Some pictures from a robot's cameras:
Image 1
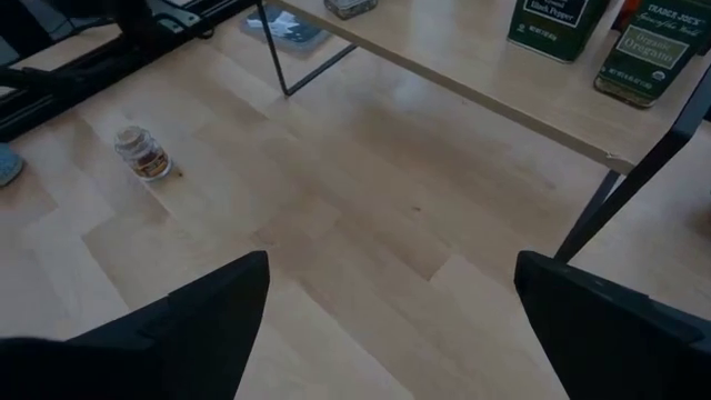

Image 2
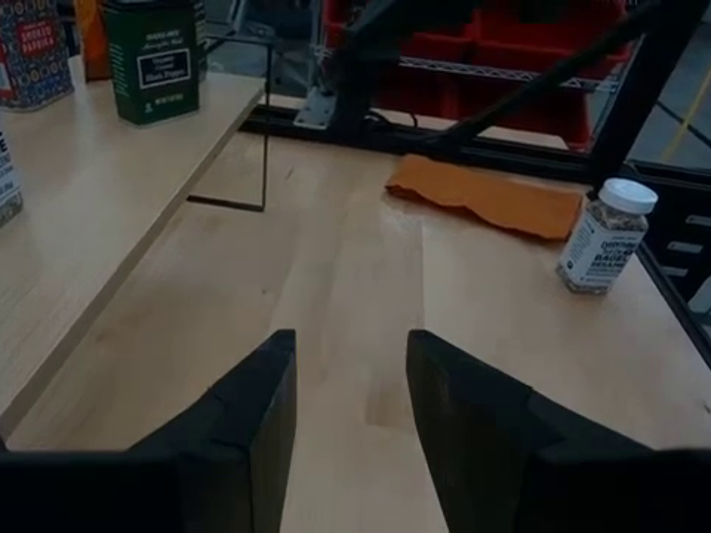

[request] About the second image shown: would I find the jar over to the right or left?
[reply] right
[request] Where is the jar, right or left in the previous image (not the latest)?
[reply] left
